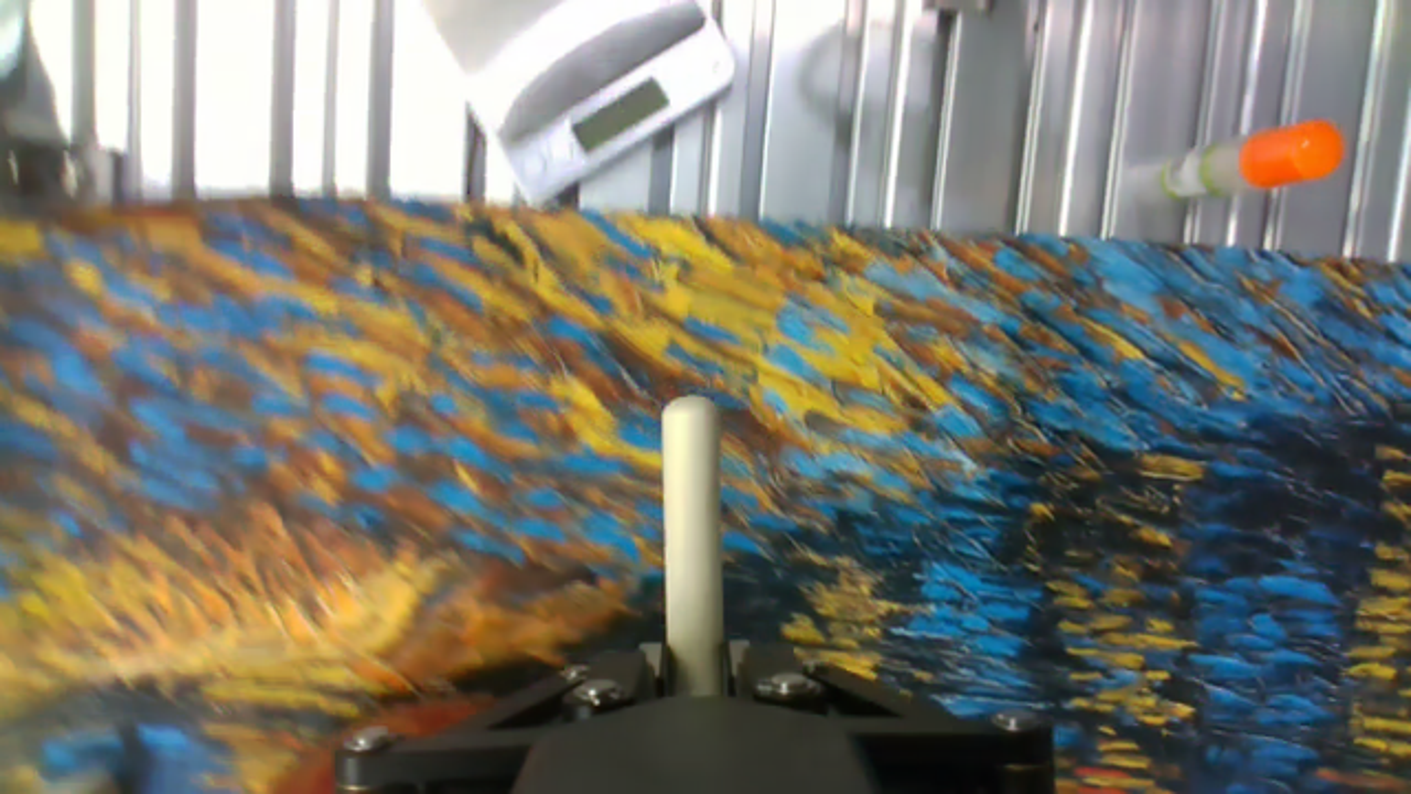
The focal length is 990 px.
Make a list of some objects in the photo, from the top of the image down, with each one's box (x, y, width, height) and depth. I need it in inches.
white digital kitchen scale: [423, 0, 311, 203], 16.0 in
orange capped tube: [1138, 119, 207, 79], 13.0 in

